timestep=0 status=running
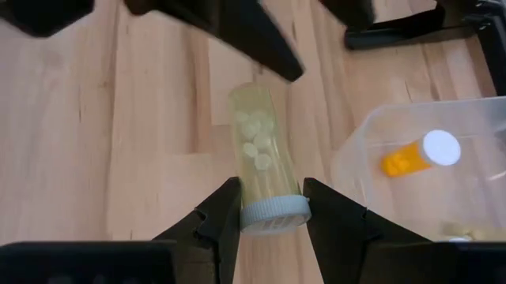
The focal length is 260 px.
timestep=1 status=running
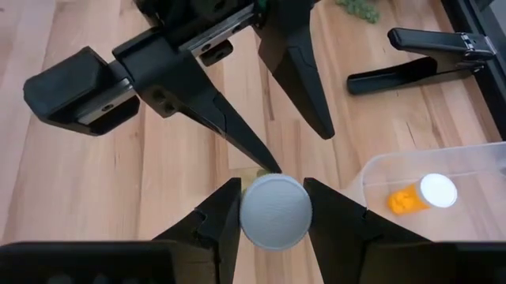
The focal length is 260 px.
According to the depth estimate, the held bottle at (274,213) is 8.6 centimeters from the camera.
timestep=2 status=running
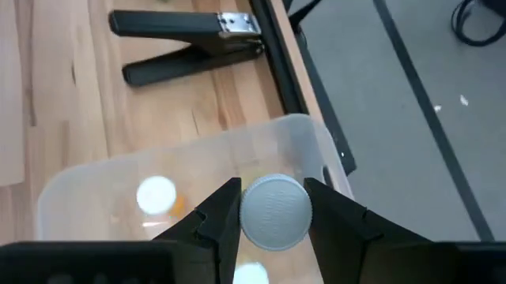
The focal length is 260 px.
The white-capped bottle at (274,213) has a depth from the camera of 8.6 centimeters.
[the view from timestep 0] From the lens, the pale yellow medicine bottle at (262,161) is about 10.1 centimeters away.
